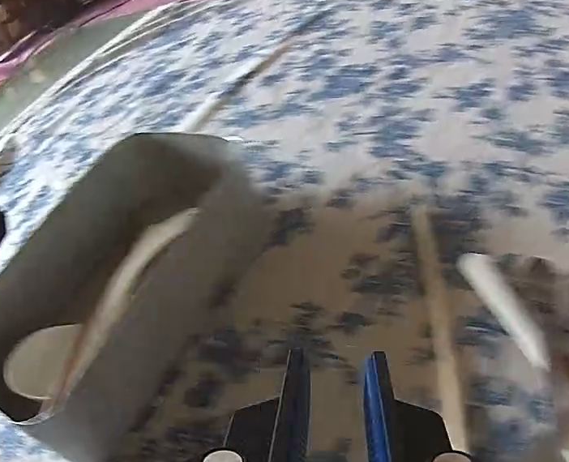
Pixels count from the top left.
The scene depth at the point at (168, 374) is 26 cm.
The camera's distance to the point at (532, 241) comes out to 25 cm.
Of the point at (169, 188) and the point at (19, 162), the one farther from the camera is the point at (19, 162).
In this photo, of the point at (123, 43) and the point at (326, 218), the one closer to the camera is the point at (326, 218).
Measured from the camera, the point at (391, 195) is 31 cm away.
